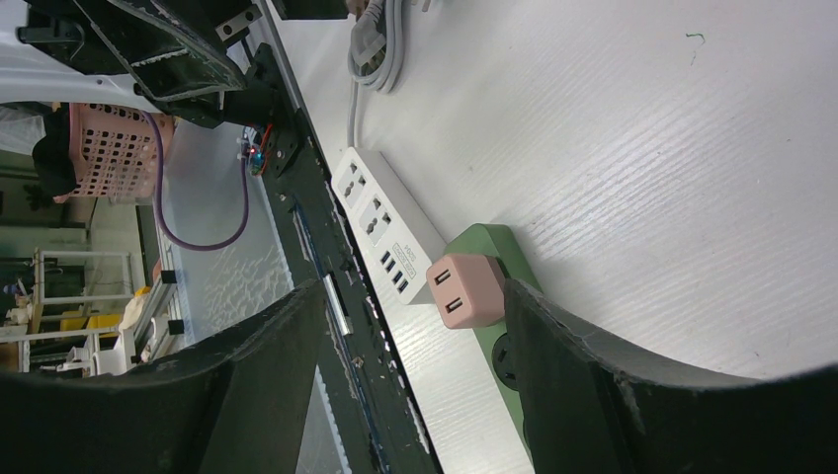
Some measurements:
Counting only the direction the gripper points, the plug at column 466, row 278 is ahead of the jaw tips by 5.3 centimeters.
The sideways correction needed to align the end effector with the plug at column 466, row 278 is 3.0 centimeters to the right.
